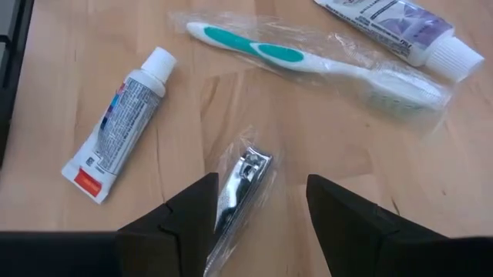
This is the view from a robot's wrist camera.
<question>Are my finger tips less than 6 inches off from the teal-handled toothbrush at pixel (406, 95)? (Y/N)</question>
<answer>Y.</answer>
<question>Measured only along the gripper's pointing direction, how far away from the fingertips is the white tube at pixel (91, 169)? Use inches. Reply in plain English.</question>
<answer>The approach-axis offset between the TCP and the white tube at pixel (91, 169) is 1.6 inches.</answer>
<question>In this wrist-cam shot, is the white tube at pixel (91, 169) right of the fingers? (Y/N)</question>
<answer>N.</answer>
